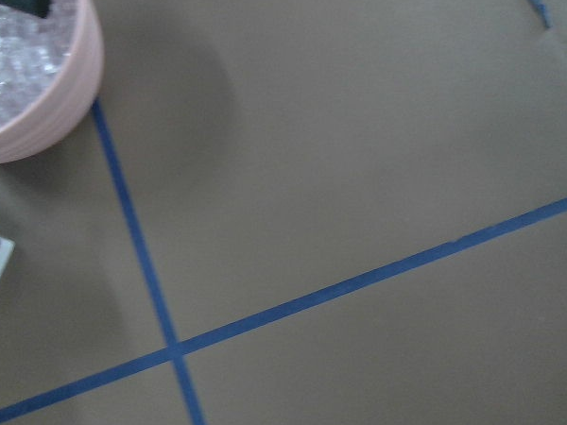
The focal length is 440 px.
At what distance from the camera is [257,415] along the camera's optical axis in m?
0.304

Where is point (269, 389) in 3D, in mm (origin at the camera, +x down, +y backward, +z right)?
(123, -306, -10)

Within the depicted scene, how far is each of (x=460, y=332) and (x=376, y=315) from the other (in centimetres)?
6.2

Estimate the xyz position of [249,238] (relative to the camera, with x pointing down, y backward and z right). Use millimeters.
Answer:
(19, -318, -25)

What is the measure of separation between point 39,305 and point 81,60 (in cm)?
17.0

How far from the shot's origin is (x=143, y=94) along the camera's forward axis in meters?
0.326

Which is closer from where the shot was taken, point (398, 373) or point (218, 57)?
point (398, 373)

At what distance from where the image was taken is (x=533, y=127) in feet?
1.088

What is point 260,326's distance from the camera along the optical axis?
314 millimetres

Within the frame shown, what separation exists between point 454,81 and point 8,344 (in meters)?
0.375

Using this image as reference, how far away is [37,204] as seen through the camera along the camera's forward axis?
31.6 cm

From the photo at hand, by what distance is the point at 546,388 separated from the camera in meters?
0.311

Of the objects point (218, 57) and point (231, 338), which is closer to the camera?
point (231, 338)

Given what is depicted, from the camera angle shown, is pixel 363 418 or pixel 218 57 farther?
pixel 218 57

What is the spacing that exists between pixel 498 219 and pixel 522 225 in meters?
0.020

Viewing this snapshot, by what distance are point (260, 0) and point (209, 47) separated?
0.180 feet

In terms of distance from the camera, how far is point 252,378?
1.005 feet

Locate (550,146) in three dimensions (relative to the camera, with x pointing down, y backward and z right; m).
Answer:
(-0.050, -0.330, 0.202)

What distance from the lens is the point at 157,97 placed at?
12.86 inches

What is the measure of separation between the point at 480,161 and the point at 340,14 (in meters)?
0.155

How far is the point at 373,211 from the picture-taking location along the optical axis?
32.2cm
